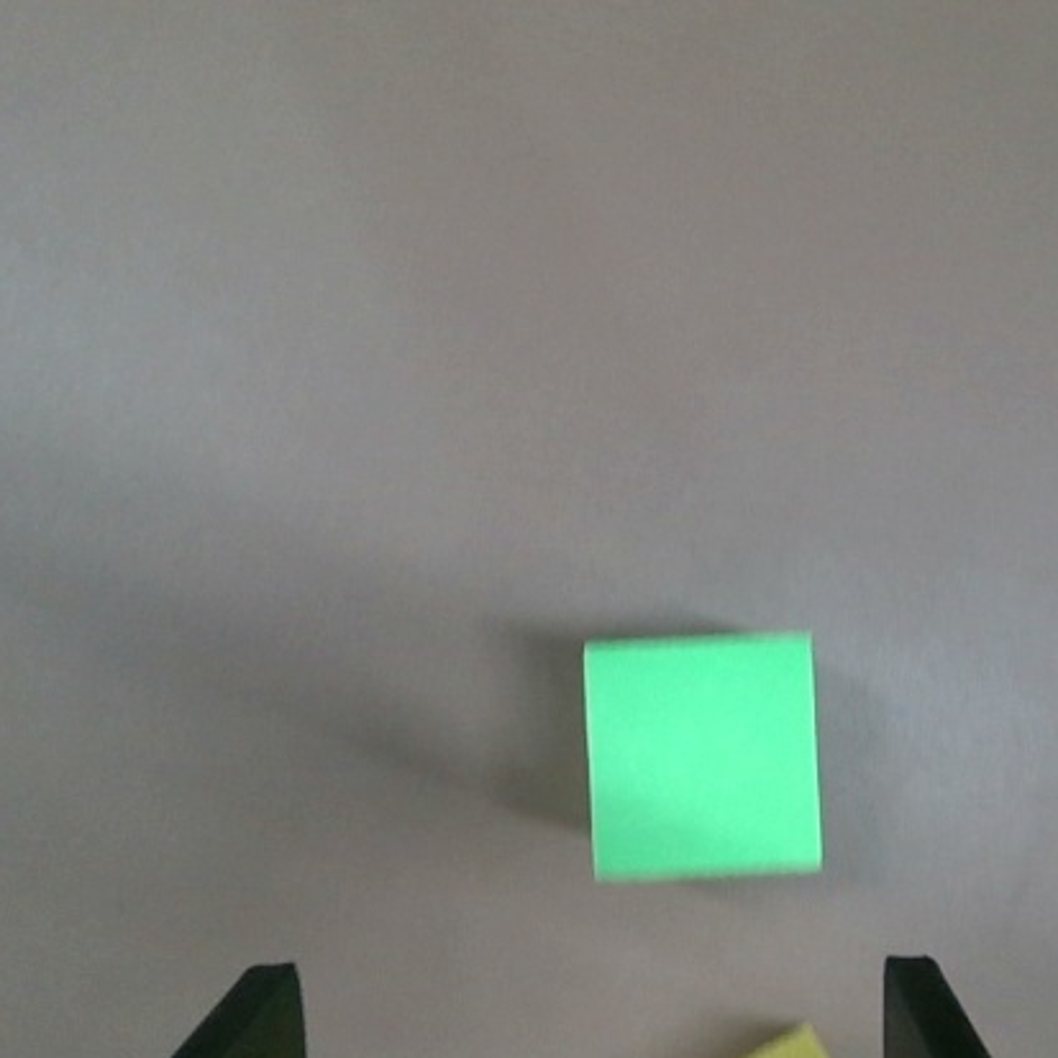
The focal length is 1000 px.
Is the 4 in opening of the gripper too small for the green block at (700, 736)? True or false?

false

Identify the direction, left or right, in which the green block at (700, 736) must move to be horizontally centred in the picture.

left

